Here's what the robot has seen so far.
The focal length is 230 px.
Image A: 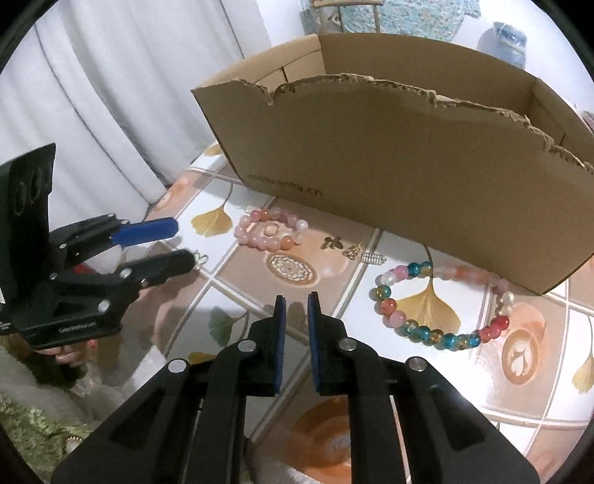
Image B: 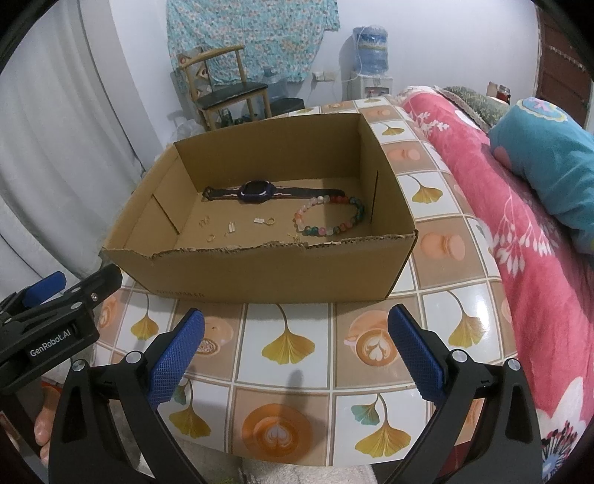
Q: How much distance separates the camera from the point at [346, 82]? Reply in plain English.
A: 1.532 m.
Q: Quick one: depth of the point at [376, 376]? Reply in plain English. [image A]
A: Roughly 0.061 m from the viewpoint.
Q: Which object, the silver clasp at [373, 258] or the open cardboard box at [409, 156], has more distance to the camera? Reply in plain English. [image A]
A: The silver clasp sits farther back.
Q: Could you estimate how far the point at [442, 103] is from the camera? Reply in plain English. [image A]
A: That's 0.065 m.
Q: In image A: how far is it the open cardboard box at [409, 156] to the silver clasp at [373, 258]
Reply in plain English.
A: Roughly 0.078 m in a straight line.
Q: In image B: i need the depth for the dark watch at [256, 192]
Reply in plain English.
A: About 0.341 m from the camera.
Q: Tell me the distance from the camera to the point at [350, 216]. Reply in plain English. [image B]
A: Roughly 0.305 m from the viewpoint.
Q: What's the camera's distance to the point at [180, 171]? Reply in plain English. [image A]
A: Maybe 1.150 m.
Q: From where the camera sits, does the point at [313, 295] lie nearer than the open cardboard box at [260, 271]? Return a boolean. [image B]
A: False
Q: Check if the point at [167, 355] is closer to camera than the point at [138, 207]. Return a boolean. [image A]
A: True
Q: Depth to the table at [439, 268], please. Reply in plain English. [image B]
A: The camera is 0.233 m from the table at [439, 268].
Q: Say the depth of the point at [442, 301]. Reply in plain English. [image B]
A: 0.211 m, roughly.
